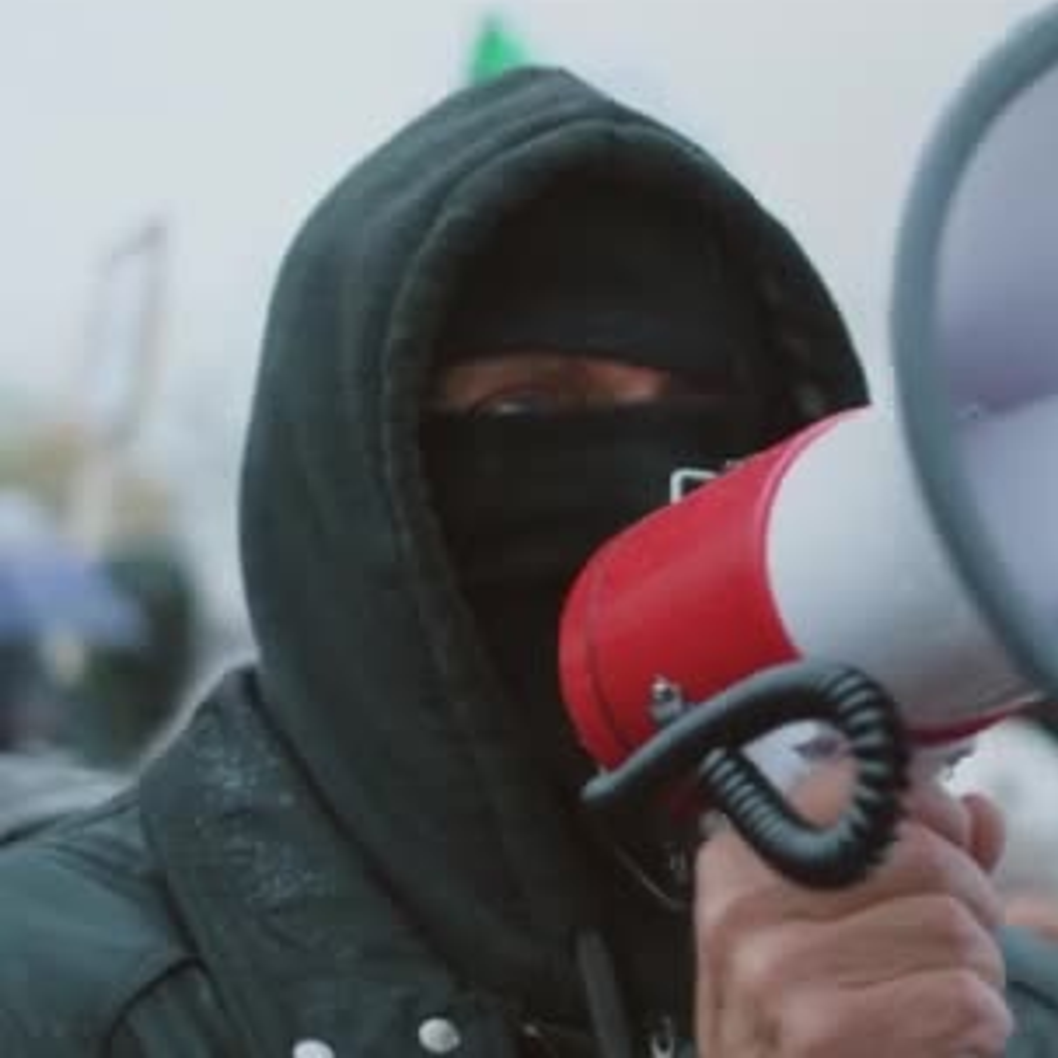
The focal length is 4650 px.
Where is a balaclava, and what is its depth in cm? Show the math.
Location: (584, 452)
Opposite edges: (542, 759), (654, 193)
Size in the image = √((654 − 542)² + (759 − 193)²) = 577 px
True size ≈ 22.0 cm
Distance from the camera = focal length × true size ÷ size in the image = 4650 × 22.0 ÷ 577 = 177.3 cm
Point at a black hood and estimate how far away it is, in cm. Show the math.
Location: (382, 525)
Opposite edges: (410, 916), (508, 78)
Size in the image = √((508 − 410)² + (916 − 78)²) = 844 px
True size ≈ 31.4 cm
Distance from the camera = focal length × true size ÷ size in the image = 4650 × 31.4 ÷ 844 = 173.0 cm
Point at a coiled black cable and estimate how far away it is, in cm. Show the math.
Location: (755, 790)
Opposite edges: (591, 780), (906, 776)
Size in the image = √((906 − 591)² + (780 − 776)²) = 315 px
True size ≈ 9.8 cm
Distance from the camera = focal length × true size ÷ size in the image = 4650 × 9.8 ÷ 315 = 144.7 cm
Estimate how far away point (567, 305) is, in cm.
178.1
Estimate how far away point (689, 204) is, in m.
1.849
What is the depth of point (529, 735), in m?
1.724
